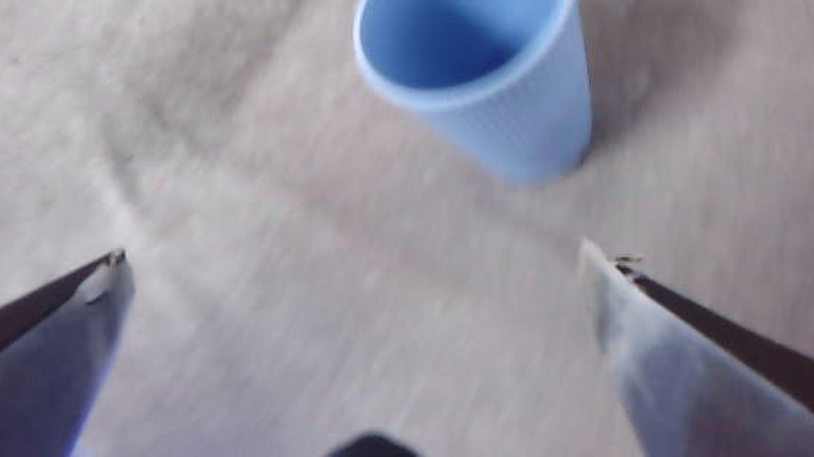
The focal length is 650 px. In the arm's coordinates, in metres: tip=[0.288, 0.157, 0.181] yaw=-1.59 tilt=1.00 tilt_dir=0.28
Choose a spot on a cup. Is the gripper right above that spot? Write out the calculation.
Cup: at (469, 35)
Going straight down, the gripper lands at: (536, 415)
Error right in the image: about 0.003 m
Error up in the image: about 0.150 m
Image right, in the arm's axes = (cos(yaw), sin(yaw)) = (cos(-1.59), sin(-1.59)) = (-0.019, -1.000)
Image up, in the arm's axes = (-sin(yaw), cos(yaw)) = (1.000, -0.019)
Move = error right * image right + error up * image up = 0.003 * (-0.019, -1.000) + 0.150 * (1.000, -0.019) = (0.150, -0.006) m
Target = tip + move = (0.288, 0.157) + (0.150, -0.006) = (0.438, 0.151) m
Length of the move = sqrt(0.150^2 + (-0.006)^2) = 0.150 m
Lined up (within 0.02 m)? 0.150 >= 0.02, so no
